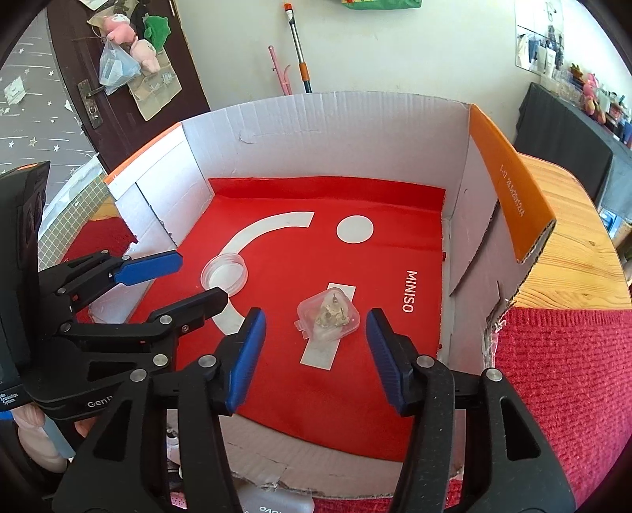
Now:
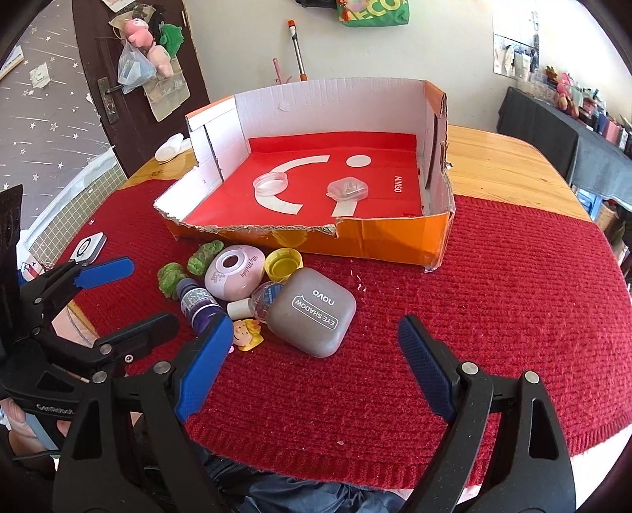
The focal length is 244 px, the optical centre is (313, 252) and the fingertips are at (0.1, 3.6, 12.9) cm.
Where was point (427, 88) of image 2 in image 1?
[473, 118]
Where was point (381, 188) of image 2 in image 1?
[384, 297]
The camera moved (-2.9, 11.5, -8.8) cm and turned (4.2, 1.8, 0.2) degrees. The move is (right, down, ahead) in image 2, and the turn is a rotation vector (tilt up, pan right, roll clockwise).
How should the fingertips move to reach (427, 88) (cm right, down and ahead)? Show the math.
Match in image 1: (473, 118)
Lens distortion: too large to triangulate
Depth by eye: about 20.9 cm
Right of the camera: about 12.9 cm
Down from the camera: about -18.6 cm
From the fingertips = (right, down, depth) - fingertips = (12.9, -18.6, 20.9) - (0.1, 3.6, 12.9) = (12.8, -22.2, 8.0) cm
Between the fingers? no
